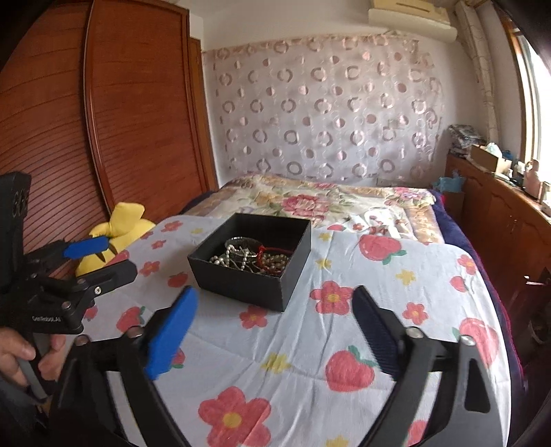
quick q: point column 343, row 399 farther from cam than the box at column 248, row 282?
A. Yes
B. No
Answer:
B. No
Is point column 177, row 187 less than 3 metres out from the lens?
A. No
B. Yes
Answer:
B. Yes
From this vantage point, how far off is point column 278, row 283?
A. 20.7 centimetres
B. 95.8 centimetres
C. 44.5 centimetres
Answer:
A. 20.7 centimetres
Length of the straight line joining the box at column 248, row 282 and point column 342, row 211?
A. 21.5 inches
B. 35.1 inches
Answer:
B. 35.1 inches
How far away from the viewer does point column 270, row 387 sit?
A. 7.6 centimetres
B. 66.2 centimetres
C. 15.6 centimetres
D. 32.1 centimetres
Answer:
C. 15.6 centimetres
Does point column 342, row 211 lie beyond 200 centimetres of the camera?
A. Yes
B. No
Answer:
B. No
